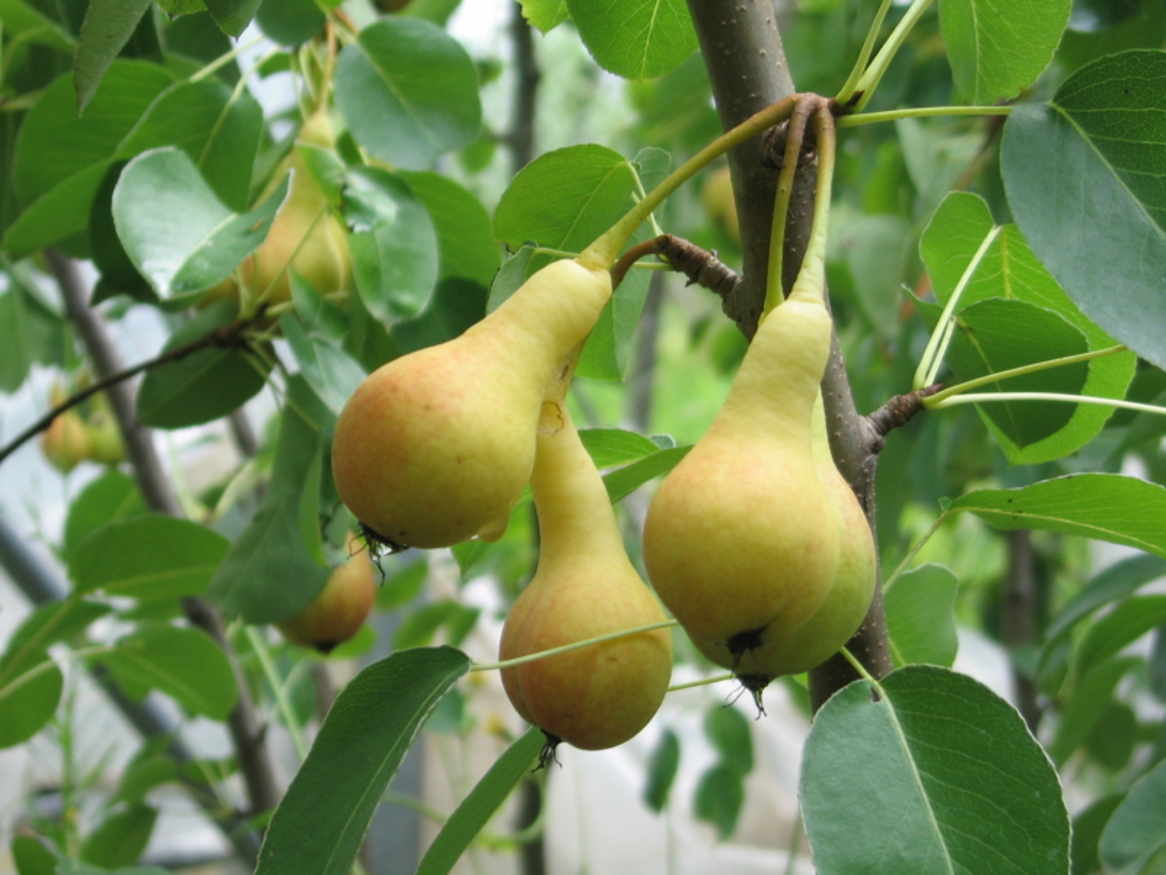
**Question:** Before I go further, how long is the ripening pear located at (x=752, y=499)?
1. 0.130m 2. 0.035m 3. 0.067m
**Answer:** 3.

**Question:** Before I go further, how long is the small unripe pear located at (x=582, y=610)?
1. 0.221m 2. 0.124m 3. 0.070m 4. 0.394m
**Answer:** 3.

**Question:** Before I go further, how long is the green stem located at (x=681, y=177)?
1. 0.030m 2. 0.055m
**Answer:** 2.

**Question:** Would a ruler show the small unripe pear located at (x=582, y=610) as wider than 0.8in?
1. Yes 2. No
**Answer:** 1.

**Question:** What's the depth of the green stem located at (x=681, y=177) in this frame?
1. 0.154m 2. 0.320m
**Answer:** 2.

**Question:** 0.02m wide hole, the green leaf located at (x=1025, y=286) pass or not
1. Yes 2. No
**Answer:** 2.

